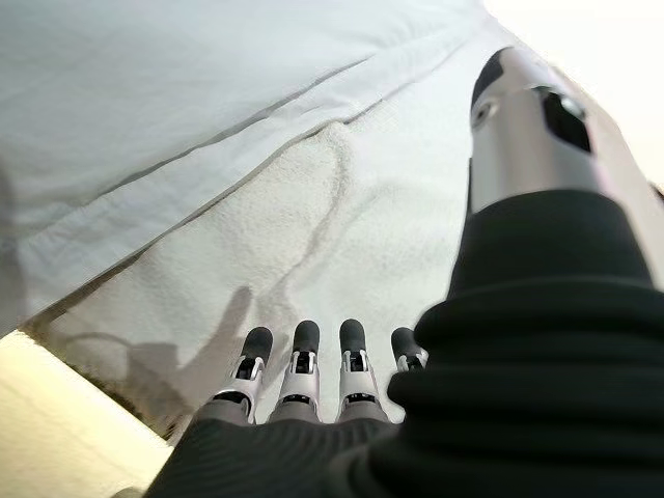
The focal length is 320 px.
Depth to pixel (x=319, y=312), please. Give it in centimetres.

27.5

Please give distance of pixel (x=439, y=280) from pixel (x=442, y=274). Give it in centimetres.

0.7

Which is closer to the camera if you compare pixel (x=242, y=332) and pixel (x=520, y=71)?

pixel (x=520, y=71)

